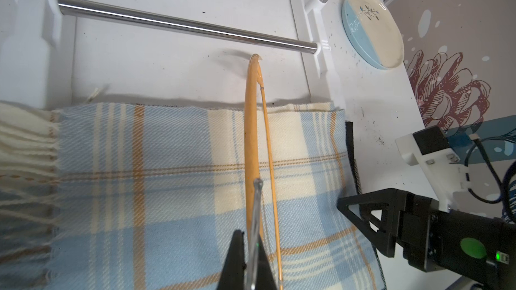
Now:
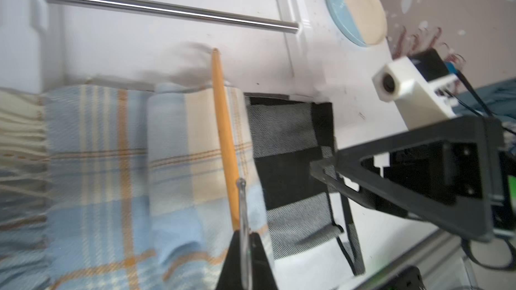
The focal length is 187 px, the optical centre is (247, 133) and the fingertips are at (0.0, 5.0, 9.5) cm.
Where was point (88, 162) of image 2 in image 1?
[100, 184]
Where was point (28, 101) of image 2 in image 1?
[42, 117]
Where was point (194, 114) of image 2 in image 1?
[214, 128]
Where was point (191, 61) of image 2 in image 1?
[206, 76]
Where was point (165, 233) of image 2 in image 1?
[181, 266]
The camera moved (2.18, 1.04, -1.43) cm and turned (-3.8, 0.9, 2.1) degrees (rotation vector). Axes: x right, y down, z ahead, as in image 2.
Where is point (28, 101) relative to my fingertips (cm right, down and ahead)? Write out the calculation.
Match in image 1: (42, 117)
Lens distortion: small, but non-square pixels can throw off triangulation
Depth by eye ≈ 16.5 cm
Right of the camera = (x − centre x) × depth ÷ focal length = (28 − 247) × 16.5 ÷ 187 = -19.3 cm
Down from the camera = (y − centre y) × depth ÷ focal length = (101 − 133) × 16.5 ÷ 187 = -2.8 cm
Offset = (right, down, depth) − fingertips = (-19.3, -2.8, 16.5) − (0.0, 5.0, 9.5) = (-19.3, -7.8, 7.0) cm
Is that point where the fingertips would close? no
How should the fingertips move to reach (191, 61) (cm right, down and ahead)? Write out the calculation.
Match in image 1: (206, 76)
Lens distortion: small
Without the rotation = (206, 76) rotated by (3.8, -0.9, -2.1) degrees = (200, 64)
Shift in x = 200 − 191 = 9 px, too small to triangulate
Depth by eye ≈ 27.7 cm
Right of the camera ≈ -8.3 cm
Down from the camera ≈ -10.1 cm
Offset = (right, down, depth) − fingertips = (-8.3, -10.1, 27.7) − (0.0, 5.0, 9.5) = (-8.3, -15.1, 18.2) cm
Is that point where the fingertips would close? no
